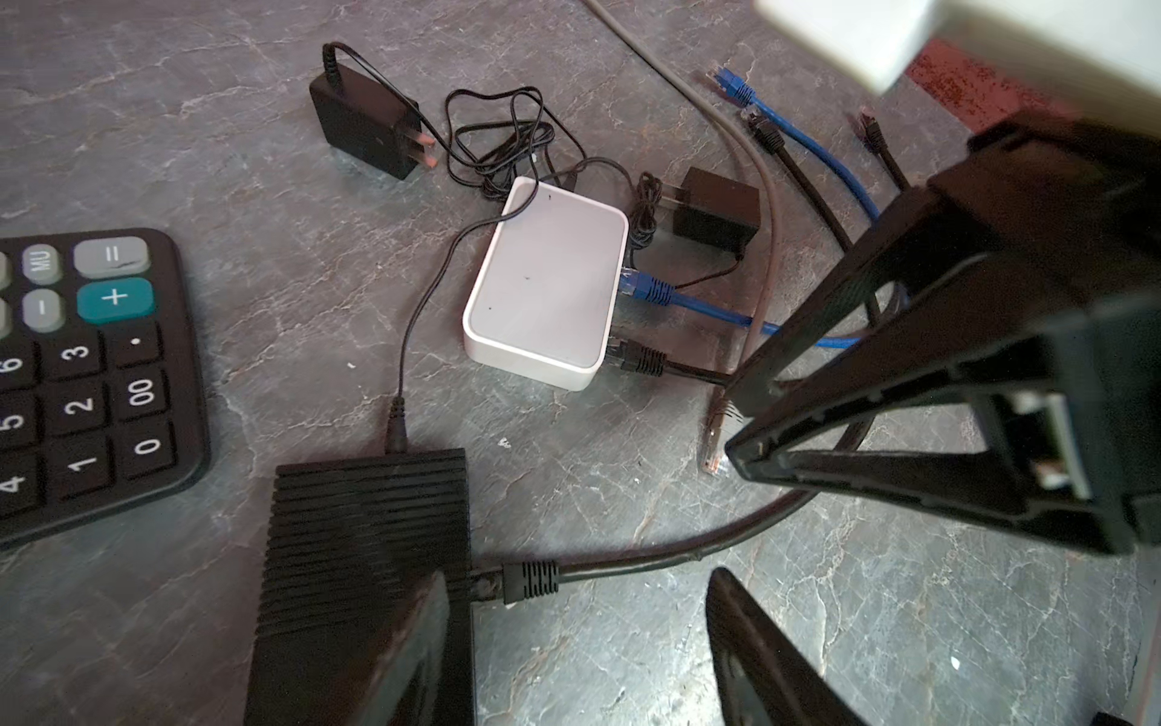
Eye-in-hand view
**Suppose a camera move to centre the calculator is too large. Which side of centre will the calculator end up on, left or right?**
right

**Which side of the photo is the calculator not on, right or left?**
right

